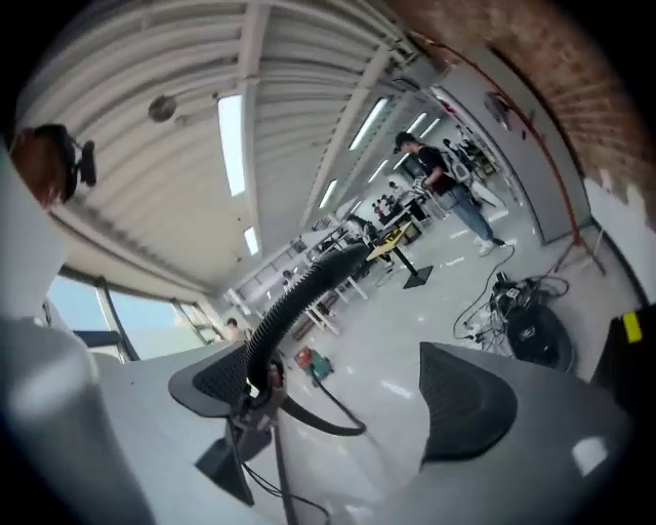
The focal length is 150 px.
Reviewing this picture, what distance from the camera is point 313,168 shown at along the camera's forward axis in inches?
123.19

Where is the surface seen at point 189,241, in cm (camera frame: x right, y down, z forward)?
(-224.1, -43.6, 200.9)

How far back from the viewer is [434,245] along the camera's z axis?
2.484 m

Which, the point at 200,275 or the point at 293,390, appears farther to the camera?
the point at 200,275

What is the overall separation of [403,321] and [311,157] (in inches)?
128.56

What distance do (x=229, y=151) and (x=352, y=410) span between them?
2.647 meters

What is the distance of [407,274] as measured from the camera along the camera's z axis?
8.201 feet

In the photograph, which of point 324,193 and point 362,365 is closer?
point 362,365

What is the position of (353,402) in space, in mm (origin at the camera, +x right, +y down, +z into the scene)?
(235, 1241, 1168)

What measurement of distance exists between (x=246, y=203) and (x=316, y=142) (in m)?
1.708

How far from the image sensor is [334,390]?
57.88 inches

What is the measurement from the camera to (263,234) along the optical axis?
404.0 centimetres

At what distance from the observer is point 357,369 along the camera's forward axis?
1.532 metres

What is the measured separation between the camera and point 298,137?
2.036 metres

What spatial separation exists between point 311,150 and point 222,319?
13.344 feet

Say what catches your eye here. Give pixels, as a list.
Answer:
- hose [298,291]

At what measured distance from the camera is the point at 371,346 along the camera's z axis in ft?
5.619

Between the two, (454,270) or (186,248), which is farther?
(186,248)
